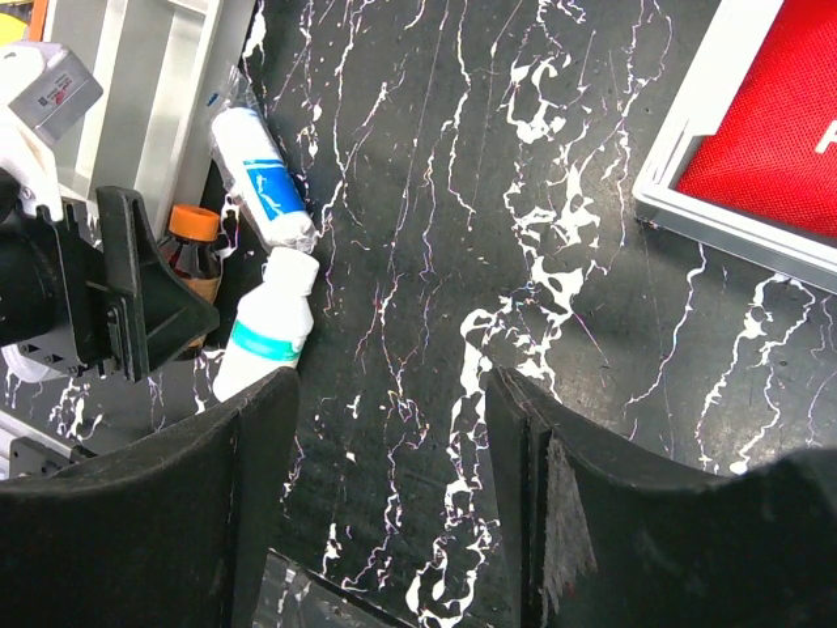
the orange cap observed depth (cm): 30.9
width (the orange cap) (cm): 2.8
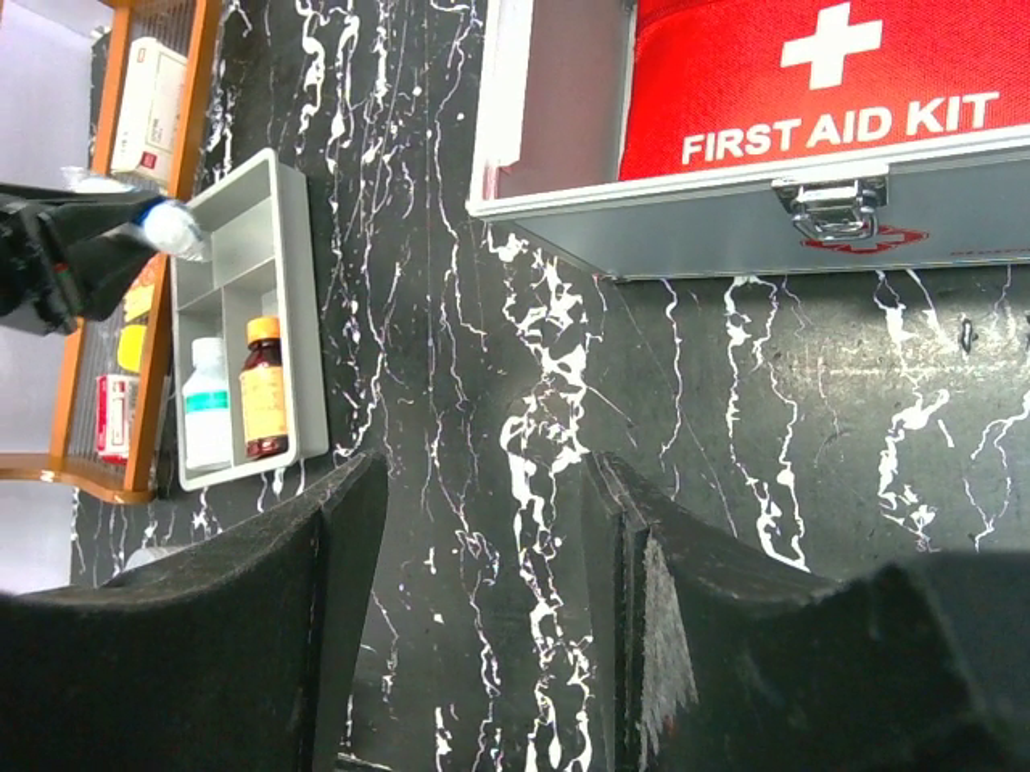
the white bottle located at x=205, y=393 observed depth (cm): 47.0
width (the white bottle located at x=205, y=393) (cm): 3.7
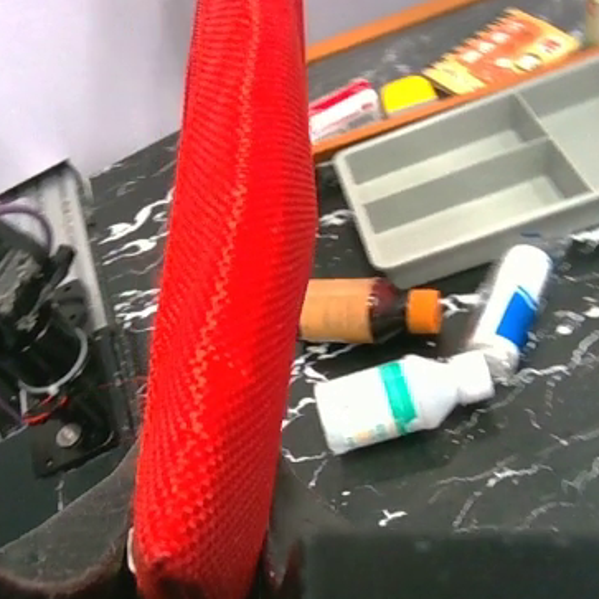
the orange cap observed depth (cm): 41.3
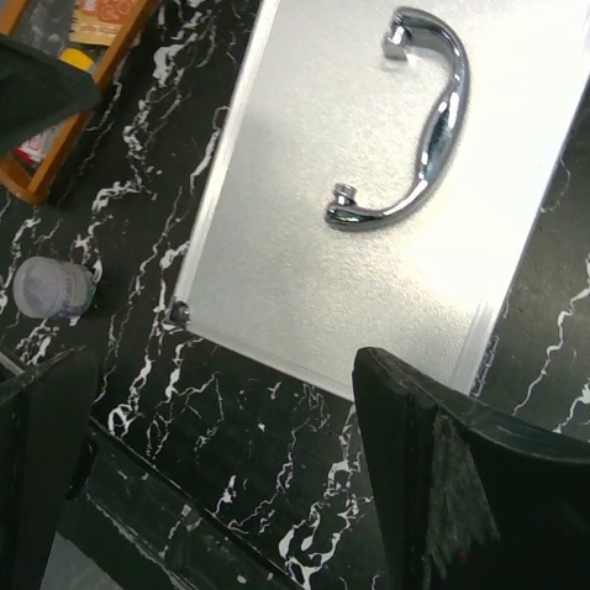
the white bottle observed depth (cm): 45.7
